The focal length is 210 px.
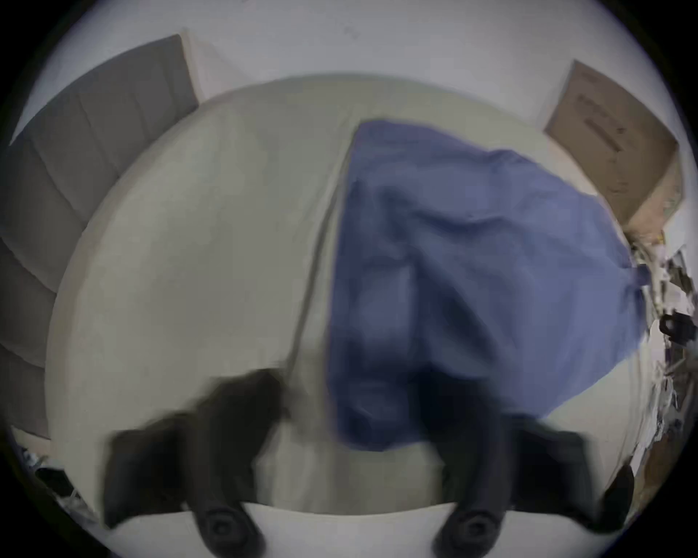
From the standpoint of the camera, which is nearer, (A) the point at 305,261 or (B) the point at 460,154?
(A) the point at 305,261

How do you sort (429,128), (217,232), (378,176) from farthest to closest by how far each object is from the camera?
1. (429,128)
2. (378,176)
3. (217,232)

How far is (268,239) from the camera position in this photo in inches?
5.30

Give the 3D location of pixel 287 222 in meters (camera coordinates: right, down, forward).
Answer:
(-0.044, -0.042, 0.141)

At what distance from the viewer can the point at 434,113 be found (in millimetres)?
259

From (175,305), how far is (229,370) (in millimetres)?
66

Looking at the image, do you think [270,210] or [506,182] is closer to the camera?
[270,210]

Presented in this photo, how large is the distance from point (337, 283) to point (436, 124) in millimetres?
296

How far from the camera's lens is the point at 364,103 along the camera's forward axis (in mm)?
260

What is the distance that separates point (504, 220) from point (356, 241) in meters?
0.139

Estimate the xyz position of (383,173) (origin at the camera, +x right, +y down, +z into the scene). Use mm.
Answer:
(30, -93, 165)

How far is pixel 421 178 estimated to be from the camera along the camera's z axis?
16.5 centimetres

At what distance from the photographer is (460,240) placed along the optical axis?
0.141m

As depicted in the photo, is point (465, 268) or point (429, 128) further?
point (429, 128)

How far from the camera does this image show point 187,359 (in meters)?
0.097

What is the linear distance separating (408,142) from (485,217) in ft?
0.401

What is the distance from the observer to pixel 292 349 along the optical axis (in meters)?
0.106

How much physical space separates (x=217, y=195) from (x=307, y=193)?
0.090m

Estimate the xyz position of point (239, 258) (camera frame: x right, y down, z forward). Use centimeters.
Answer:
(-7.5, -1.5, 12.8)

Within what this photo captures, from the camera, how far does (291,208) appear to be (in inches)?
5.80

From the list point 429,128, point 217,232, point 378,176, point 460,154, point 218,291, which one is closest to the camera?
point 218,291

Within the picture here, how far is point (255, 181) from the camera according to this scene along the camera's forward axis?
16.3 cm

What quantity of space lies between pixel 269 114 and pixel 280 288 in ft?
1.009
